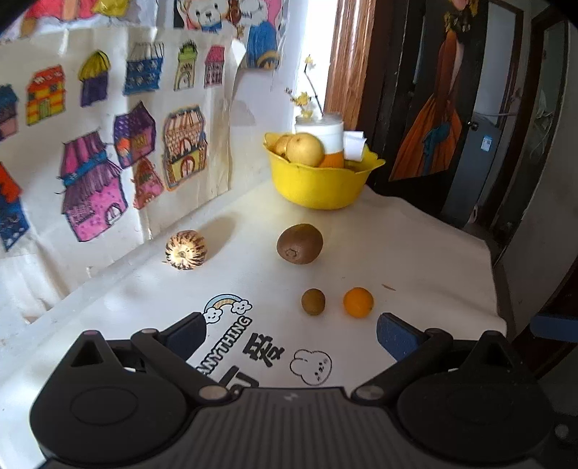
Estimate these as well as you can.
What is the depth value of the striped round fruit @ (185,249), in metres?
0.301m

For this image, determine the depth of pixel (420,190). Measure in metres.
1.066m

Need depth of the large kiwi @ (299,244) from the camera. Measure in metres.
0.332m

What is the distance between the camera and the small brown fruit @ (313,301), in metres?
0.287m

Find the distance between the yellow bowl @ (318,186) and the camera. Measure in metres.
0.411m

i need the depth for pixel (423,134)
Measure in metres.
0.822m

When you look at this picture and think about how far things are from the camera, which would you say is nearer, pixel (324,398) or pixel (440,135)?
pixel (324,398)

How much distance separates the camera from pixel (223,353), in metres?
0.245m

